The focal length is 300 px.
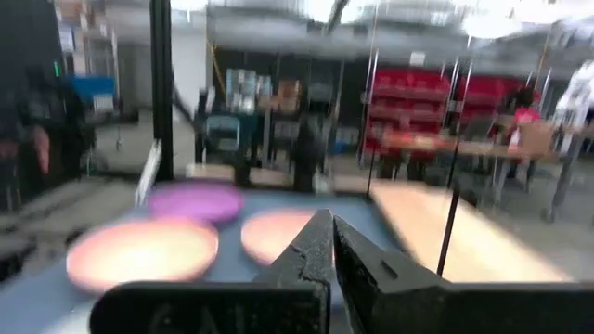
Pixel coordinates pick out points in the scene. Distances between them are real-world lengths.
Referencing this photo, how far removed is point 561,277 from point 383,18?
387.5cm

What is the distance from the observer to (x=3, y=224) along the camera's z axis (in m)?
1.888

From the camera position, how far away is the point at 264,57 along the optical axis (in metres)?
3.358

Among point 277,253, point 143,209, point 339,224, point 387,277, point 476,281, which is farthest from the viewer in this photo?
point 143,209

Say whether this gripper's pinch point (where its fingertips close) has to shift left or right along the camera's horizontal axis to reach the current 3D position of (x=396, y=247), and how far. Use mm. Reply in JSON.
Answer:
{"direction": "right", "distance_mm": 169}

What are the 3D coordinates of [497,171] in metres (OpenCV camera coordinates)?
(2.217, 0.018, 3.326)

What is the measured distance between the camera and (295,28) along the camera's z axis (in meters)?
3.570

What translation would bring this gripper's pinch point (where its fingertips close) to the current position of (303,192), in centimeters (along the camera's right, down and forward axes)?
(0.1, 4.0, 65.3)

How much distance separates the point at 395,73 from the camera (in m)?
3.766

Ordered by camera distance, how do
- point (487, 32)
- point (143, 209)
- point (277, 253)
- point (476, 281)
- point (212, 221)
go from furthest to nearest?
point (487, 32), point (143, 209), point (212, 221), point (277, 253), point (476, 281)

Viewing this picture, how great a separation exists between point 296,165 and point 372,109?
127.48 inches

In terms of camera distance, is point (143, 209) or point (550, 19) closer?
point (143, 209)

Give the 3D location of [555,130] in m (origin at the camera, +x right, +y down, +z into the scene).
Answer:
(2.496, -0.381, 2.884)

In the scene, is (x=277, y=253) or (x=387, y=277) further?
(x=277, y=253)

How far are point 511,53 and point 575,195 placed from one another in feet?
6.170

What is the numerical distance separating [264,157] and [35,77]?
2.391 meters

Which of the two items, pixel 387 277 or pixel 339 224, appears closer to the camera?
pixel 387 277

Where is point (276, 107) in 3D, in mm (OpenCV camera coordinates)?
(-212, -591, 2848)

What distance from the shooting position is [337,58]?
12.120 ft

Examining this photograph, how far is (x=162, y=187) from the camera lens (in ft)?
2.407

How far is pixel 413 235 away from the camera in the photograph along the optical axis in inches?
19.55

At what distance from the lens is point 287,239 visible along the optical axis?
1.733 feet

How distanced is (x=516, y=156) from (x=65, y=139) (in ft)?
11.323

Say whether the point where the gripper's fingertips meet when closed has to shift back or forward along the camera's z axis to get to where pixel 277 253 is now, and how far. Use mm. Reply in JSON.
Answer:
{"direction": "forward", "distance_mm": 372}

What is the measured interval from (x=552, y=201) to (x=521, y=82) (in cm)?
168.2

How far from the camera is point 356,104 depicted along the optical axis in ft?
12.456

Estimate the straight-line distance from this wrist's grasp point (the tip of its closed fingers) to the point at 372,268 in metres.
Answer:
0.045
